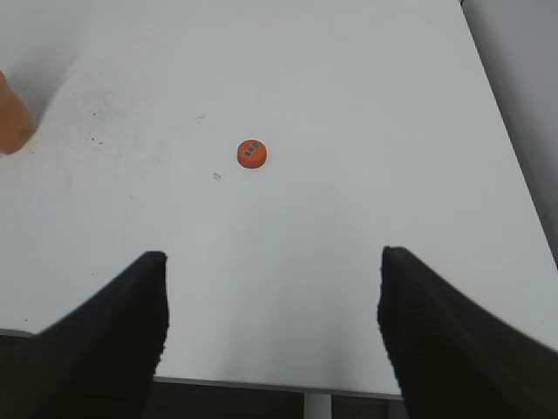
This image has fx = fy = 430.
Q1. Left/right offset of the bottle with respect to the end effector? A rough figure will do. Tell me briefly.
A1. Roughly 236 mm left for the bottle.

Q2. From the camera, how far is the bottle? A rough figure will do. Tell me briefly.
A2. Roughly 399 mm from the viewpoint.

